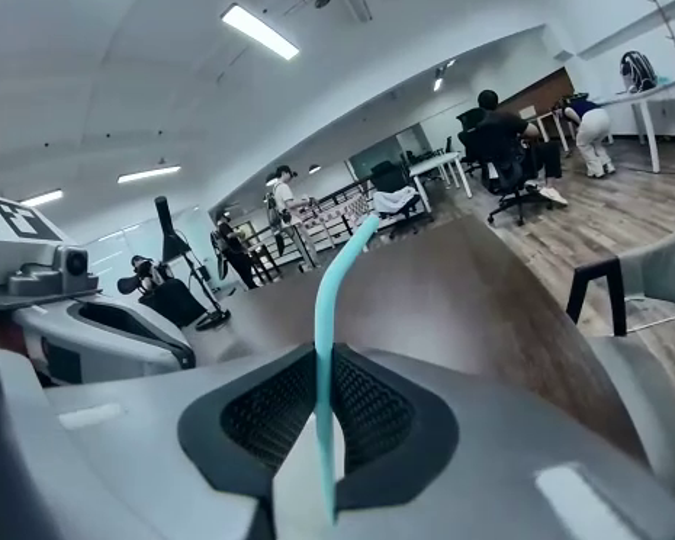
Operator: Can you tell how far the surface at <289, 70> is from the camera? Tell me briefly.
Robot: It's roughly 2.78 meters from the lens.
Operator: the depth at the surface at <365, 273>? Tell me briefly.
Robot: Its depth is about 0.58 meters.
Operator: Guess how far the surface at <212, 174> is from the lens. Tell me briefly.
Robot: 4.42 meters or so.
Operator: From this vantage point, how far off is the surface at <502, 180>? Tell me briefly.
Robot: Looks like 1.66 meters.
